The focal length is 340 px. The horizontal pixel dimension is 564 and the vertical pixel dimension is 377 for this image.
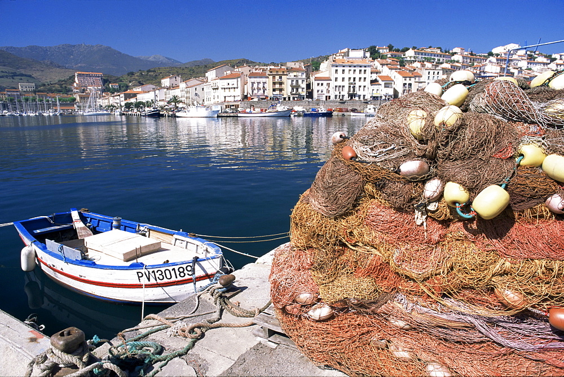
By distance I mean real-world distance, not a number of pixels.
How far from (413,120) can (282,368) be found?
9.33ft

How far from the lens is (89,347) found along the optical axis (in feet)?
13.2

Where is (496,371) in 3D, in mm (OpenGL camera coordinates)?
(1853, -1580, -2959)

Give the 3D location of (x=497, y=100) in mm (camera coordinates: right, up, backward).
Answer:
(2092, 853, -3332)

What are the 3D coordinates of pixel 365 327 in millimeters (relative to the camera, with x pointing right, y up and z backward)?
(838, -1394, -3451)

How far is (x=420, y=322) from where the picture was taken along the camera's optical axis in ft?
10.3

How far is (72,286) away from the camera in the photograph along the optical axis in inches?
337

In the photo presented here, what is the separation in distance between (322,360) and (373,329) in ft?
2.12

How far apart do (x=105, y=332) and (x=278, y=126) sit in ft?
166

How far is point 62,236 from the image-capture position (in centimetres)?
1073

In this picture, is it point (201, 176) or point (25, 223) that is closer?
point (25, 223)

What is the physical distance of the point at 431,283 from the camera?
3.09 meters

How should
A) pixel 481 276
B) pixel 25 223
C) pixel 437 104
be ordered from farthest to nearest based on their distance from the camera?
pixel 25 223 → pixel 437 104 → pixel 481 276

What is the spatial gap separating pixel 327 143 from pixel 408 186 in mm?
32052

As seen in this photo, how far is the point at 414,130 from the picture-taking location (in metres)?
3.07

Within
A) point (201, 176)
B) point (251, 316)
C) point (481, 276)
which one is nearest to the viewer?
point (481, 276)

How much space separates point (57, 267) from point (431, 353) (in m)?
8.86

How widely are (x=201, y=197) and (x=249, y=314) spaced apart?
11453mm

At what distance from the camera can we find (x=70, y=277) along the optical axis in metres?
8.38

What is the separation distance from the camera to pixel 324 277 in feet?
11.6

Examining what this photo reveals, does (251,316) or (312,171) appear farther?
(312,171)

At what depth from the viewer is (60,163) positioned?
2484 centimetres

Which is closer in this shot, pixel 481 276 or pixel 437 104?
pixel 481 276
